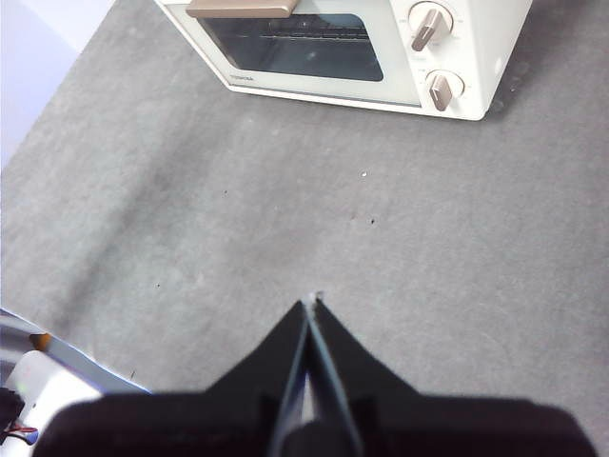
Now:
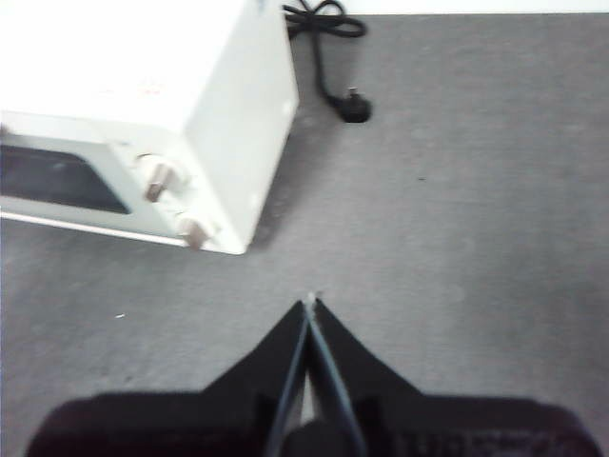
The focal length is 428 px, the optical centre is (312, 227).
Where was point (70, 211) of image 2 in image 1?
[330, 85]
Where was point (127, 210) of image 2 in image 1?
[379, 76]
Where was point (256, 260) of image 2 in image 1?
[491, 130]
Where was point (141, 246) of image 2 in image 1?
[380, 120]
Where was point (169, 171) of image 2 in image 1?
[439, 16]
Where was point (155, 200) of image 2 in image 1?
[420, 49]
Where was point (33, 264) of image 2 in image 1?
[294, 134]
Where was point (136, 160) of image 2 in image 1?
[409, 11]
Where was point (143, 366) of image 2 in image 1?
[383, 213]
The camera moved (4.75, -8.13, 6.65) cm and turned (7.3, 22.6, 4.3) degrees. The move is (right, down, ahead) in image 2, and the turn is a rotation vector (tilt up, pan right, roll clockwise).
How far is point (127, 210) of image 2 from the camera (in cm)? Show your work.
In image 1: (379, 76)
Lens distortion: small
Corrected for the turn = (379, 76) rotated by (-7.3, -22.6, -4.3) degrees = (199, 135)
Parallax in y = 135 - 210 = -75 px
Pixels from centre = 135 - 227 = -92 px
Depth = (focal length · move down - pixels from centre · move ahead) / parallax = (428 · (-8.13) - (-92) · 6.65) / (-75) = (-3479.64 - (-611.8)) / (-75) = -2867.84 / (-75) = 38.2 cm
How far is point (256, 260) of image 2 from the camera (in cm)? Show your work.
In image 1: (491, 130)
Lens distortion: small
Corrected for the turn = (491, 130) rotated by (-7.3, -22.6, -4.3) degrees = (306, 186)
Parallax in y = 186 - 260 = -74 px
Pixels from centre = 186 - 227 = -41 px
Depth = (focal length · move down - pixels from centre · move ahead) / parallax = (428 · (-8.13) - (-41) · 6.65) / (-74) = (-3479.64 - (-272.65)) / (-74) = -3206.99 / (-74) = 43.3 cm
